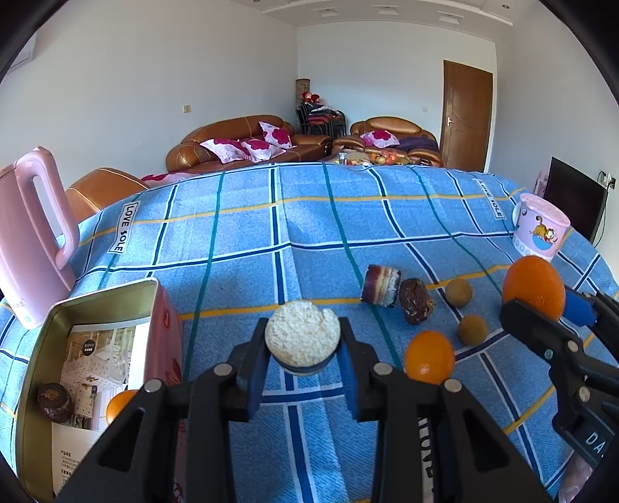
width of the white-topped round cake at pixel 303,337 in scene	0.032 m
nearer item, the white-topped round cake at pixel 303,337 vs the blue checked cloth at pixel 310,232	the white-topped round cake
